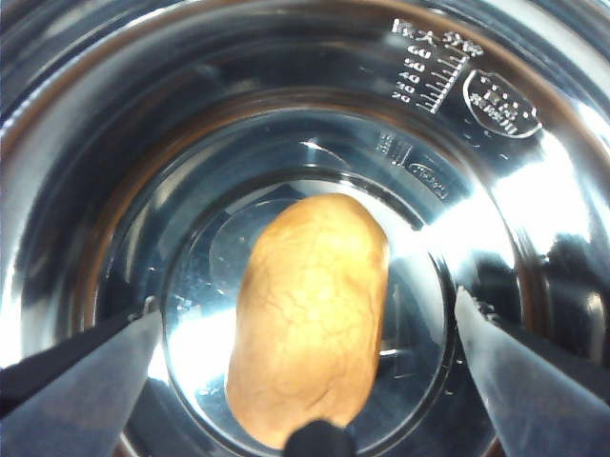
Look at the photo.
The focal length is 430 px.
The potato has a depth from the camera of 13 cm.
